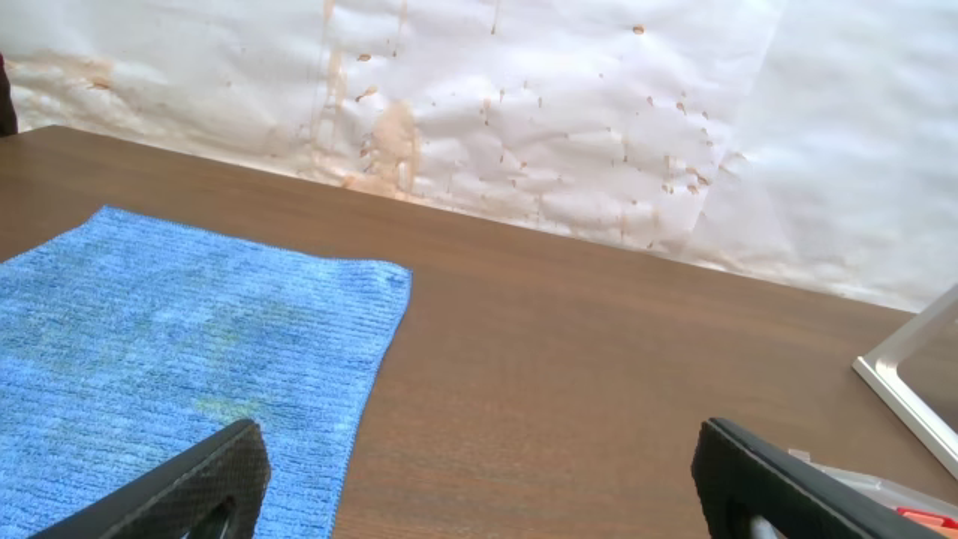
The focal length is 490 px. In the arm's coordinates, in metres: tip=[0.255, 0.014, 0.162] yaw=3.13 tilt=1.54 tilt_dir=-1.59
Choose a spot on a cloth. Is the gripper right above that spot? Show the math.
Cloth: at (181, 328)
Going straight down, the gripper lands: below the picture
Gap right in the picture ~ -0.187 m
Gap up in the picture ~ 0.202 m
Picture right, in the arm's axes = (cos(yaw), sin(yaw)) = (cos(3.13), sin(3.13)) = (-1.000, 0.012)
Picture up, in the arm's axes = (-sin(yaw), cos(yaw)) = (-0.012, -1.000)
Move = gap right * picture right + gap up * picture up = -0.187 * (-1.000, 0.012) + 0.202 * (-0.012, -1.000) = (0.185, -0.204) m
New position = tip + move = (0.255, 0.014) + (0.185, -0.204) = (0.440, -0.190) m
Distance to move = sqrt(0.185**2 + (-0.204)**2) = 0.275 m
Lined up (within 0.02 m)? 0.275 >= 0.02, so no
